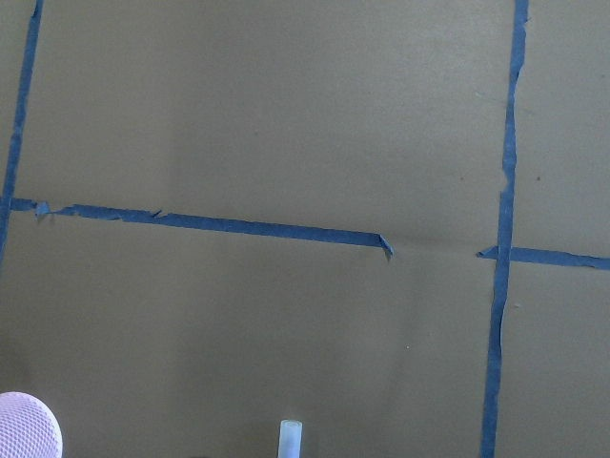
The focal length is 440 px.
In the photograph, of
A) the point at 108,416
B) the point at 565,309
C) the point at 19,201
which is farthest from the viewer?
the point at 19,201

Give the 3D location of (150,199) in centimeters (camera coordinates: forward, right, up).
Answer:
(35.3, -12.5, 2.2)

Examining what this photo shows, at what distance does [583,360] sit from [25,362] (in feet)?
1.390

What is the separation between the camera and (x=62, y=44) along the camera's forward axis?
373 millimetres

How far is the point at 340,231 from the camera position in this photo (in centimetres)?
33.7

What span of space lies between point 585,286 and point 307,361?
0.210 metres

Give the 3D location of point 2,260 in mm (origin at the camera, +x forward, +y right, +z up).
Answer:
(360, -249, -27)

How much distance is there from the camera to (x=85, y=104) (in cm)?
36.6

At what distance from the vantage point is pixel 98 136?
36.2cm

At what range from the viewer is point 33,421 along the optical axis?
1.092ft

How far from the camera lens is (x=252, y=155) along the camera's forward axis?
349 mm

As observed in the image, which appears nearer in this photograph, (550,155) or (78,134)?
(550,155)

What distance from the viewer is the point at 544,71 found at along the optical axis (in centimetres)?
33.4

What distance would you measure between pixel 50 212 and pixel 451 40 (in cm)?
34.8

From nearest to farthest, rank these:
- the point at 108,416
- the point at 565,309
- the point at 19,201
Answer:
1. the point at 565,309
2. the point at 108,416
3. the point at 19,201

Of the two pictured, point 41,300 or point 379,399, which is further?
point 41,300

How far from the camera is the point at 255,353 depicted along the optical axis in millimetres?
334

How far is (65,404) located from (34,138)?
217 millimetres

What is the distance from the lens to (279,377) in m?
0.331

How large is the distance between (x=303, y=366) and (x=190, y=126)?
20.9cm

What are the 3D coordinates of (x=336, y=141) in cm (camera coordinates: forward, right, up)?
(34.4, 2.4, 6.7)

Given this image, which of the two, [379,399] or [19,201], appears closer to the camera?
[379,399]

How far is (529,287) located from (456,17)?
0.214m
